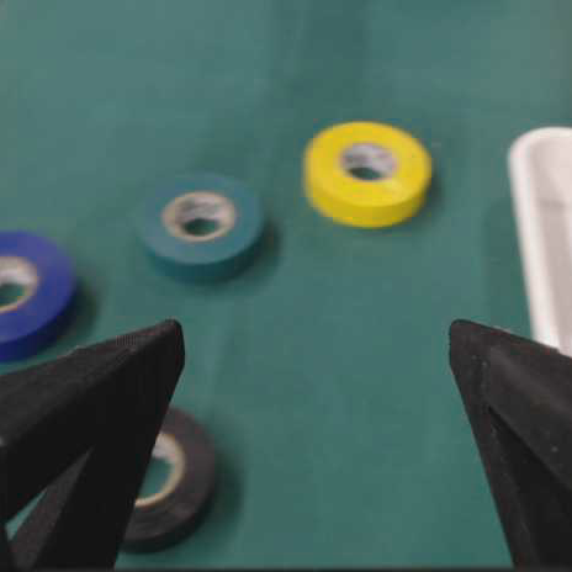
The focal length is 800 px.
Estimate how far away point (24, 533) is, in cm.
11.8
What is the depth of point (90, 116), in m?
0.51
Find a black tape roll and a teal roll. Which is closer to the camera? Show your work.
Black tape roll: at (169, 514), depth: about 34.0 cm
Teal roll: at (202, 221), depth: about 46.0 cm
Compare the depths: 34.0 < 46.0
Closer: black tape roll
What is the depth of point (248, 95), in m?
0.54
